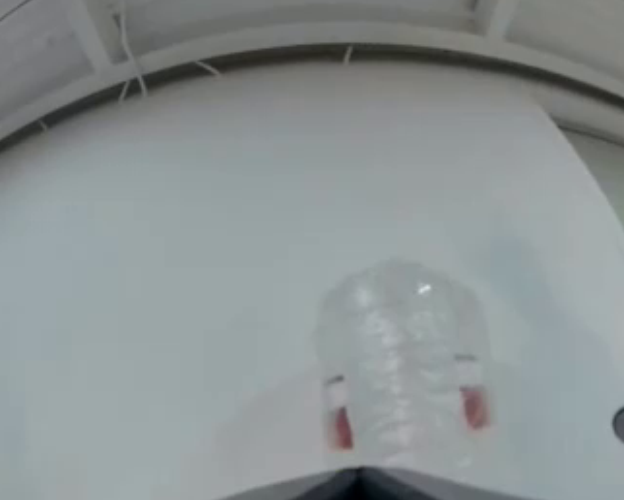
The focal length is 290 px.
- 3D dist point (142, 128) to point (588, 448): 194.2cm.
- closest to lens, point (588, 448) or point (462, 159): Point (588, 448).
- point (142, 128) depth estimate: 124.8cm.
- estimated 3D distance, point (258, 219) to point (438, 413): 70.3cm.
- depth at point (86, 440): 53.8cm.
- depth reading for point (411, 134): 104.9cm.
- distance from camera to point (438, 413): 28.1cm.
